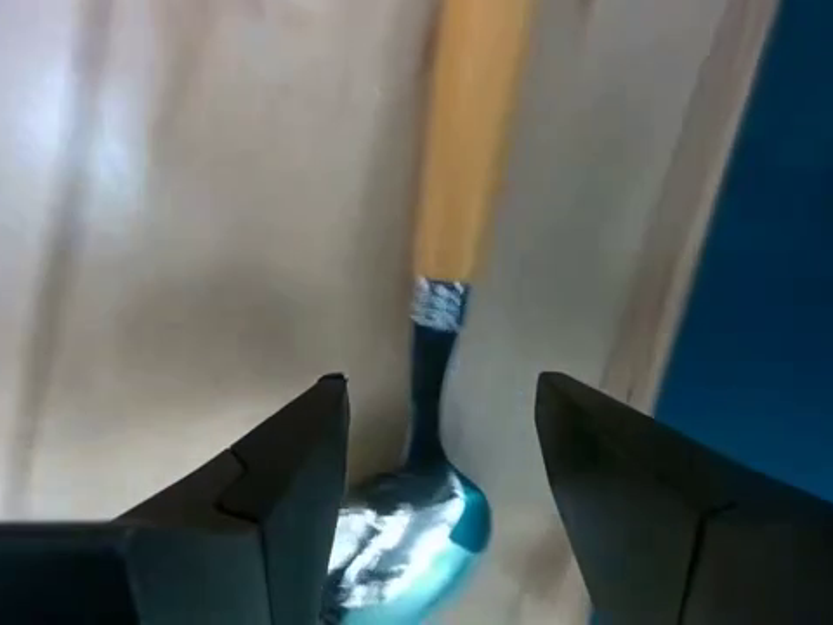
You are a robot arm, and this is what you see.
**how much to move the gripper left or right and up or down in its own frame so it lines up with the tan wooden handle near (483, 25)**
5 millimeters to the right and 69 millimeters up.

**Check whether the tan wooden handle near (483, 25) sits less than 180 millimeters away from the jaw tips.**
Yes.

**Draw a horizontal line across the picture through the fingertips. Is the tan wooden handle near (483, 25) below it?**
No.

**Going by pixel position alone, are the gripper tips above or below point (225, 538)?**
Above.

